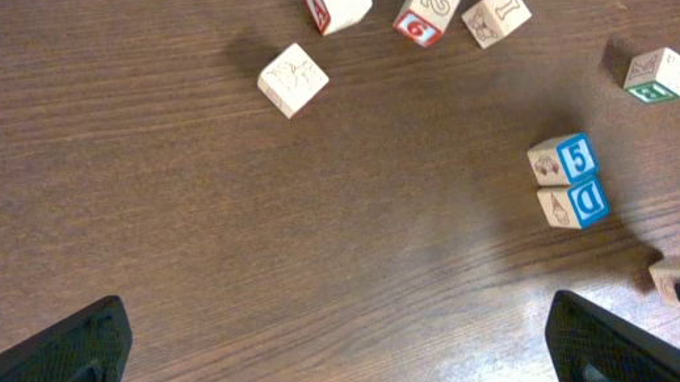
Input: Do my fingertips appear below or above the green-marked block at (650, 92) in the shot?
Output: The fingertips appear below the green-marked block at (650, 92) in the shot.
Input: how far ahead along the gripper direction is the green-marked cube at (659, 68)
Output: 10 in forward.
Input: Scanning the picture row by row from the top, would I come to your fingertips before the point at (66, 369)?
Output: Yes.
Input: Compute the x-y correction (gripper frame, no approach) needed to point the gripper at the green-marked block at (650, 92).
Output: The gripper should go 10 in to the right and 1 in down.
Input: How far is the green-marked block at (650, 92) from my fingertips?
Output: Approximately 15 in.
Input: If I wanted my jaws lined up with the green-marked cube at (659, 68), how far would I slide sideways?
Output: About 10 in to the right, I think.
